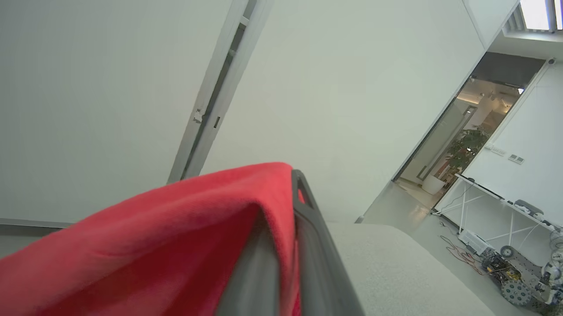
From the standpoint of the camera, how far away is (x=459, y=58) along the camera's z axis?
3.015 ft

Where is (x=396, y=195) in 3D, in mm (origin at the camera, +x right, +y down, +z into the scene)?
(1844, 613, 3414)

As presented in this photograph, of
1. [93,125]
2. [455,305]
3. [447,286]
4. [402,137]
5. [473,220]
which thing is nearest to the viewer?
[93,125]

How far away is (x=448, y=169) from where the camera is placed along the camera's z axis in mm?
4061

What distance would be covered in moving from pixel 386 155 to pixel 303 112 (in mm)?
563

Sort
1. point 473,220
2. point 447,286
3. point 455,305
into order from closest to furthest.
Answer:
point 455,305
point 447,286
point 473,220

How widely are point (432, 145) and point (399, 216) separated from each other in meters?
2.466

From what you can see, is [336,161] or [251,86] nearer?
[251,86]

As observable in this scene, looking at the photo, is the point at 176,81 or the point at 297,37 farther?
the point at 297,37

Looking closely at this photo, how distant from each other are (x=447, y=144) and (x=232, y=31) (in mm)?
5157

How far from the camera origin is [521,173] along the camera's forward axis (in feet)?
8.277

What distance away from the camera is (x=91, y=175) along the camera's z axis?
54.7 cm

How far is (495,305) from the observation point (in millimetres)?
1649

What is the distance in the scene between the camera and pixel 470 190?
2978 millimetres

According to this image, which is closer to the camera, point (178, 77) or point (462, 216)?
point (178, 77)

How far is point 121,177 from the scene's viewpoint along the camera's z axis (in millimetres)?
584

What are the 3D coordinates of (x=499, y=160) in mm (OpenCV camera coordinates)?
(2964, 42, 2804)

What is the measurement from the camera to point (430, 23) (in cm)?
75.2

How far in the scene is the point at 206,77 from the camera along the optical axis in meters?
0.558

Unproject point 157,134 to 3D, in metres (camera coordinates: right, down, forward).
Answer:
(-0.331, -0.062, 0.572)

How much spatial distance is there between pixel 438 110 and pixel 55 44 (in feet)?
4.533

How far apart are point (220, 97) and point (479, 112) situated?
16.546 feet

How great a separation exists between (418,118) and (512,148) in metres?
2.944
